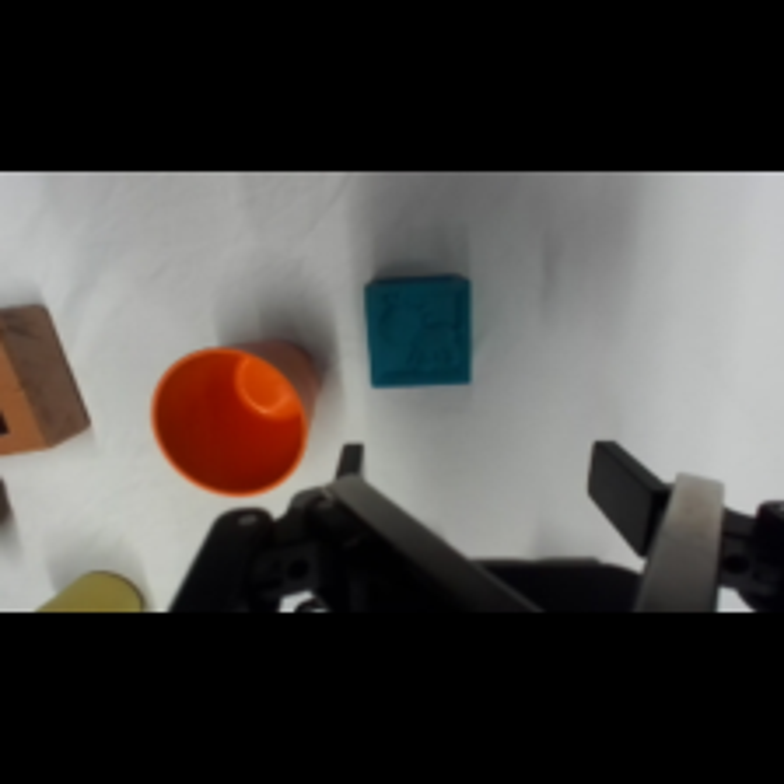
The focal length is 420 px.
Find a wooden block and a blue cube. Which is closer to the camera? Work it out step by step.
Wooden block: pixel (43, 407), depth ≈ 25.9 cm
Blue cube: pixel (418, 327), depth ≈ 22.0 cm
Comparison: 22.0 < 25.9
Closer to the camera: blue cube
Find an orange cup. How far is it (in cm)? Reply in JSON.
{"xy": [229, 421], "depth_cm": 26.0}
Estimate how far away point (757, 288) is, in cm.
25.2
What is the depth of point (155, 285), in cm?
26.4
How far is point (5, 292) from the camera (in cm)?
26.9
